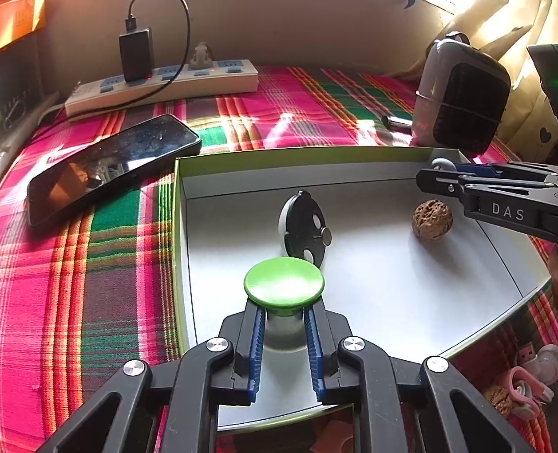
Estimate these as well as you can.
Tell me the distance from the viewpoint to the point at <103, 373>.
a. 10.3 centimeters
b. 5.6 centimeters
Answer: a
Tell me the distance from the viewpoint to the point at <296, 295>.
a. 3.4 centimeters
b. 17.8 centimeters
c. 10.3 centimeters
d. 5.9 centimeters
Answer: c
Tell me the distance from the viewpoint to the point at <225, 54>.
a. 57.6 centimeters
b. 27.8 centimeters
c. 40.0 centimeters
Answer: c
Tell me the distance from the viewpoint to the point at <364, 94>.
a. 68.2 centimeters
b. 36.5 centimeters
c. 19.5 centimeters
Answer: b
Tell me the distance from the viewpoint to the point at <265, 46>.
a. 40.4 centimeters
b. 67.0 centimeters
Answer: a
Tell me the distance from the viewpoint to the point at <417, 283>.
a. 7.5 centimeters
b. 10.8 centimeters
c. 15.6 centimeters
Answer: c
